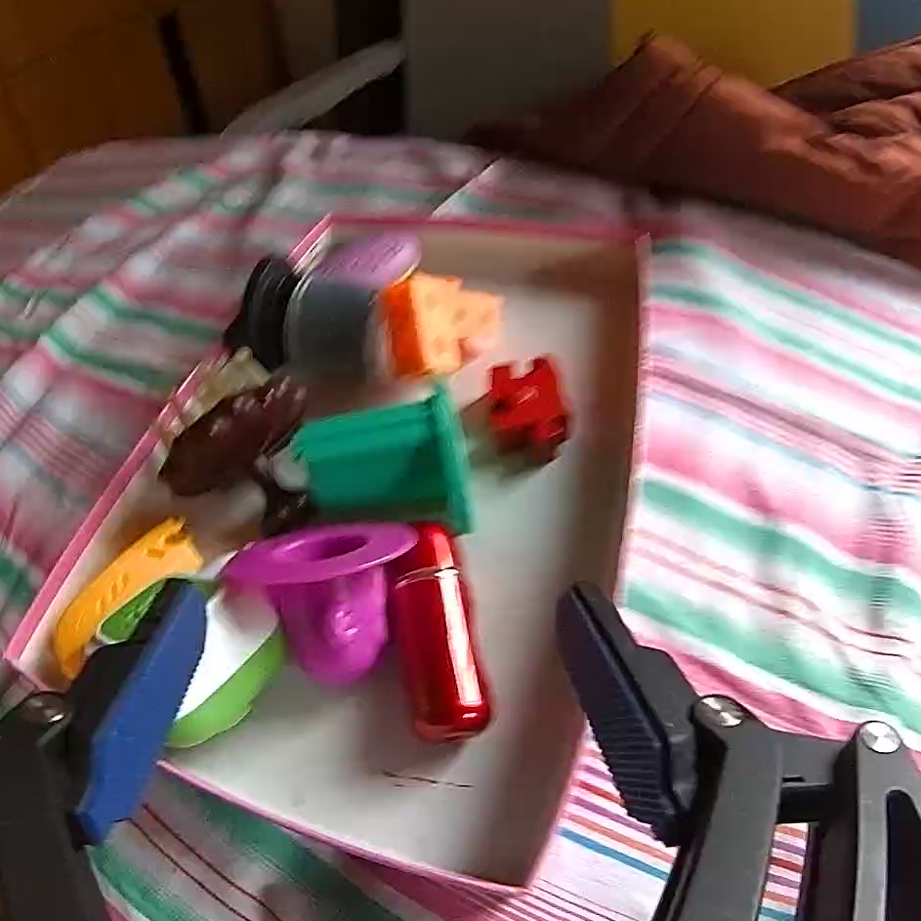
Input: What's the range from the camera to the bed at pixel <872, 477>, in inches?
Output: About 7.9 inches.
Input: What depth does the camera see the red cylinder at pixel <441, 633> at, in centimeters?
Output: It's roughly 16.7 centimeters from the lens.
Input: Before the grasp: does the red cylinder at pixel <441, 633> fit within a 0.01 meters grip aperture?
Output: no
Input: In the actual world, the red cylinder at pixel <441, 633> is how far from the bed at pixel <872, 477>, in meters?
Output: About 0.207 meters.
